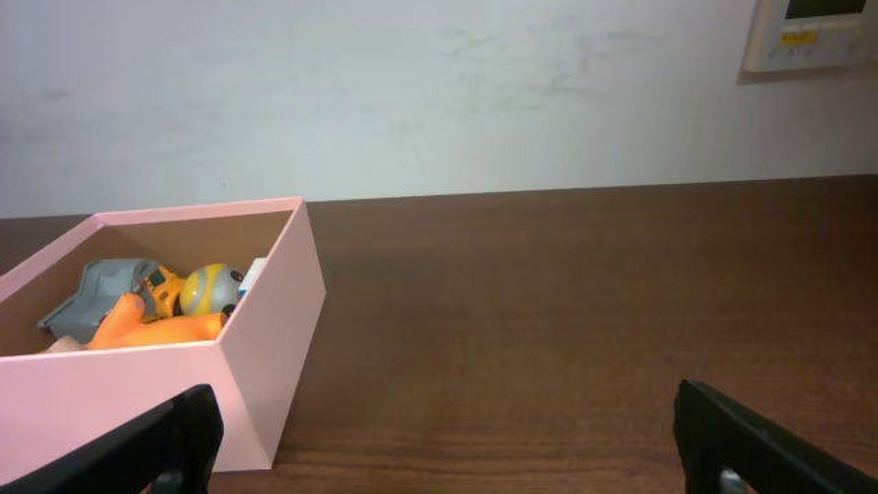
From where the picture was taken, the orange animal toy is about 28.8 centimetres away.
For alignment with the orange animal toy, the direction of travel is left.
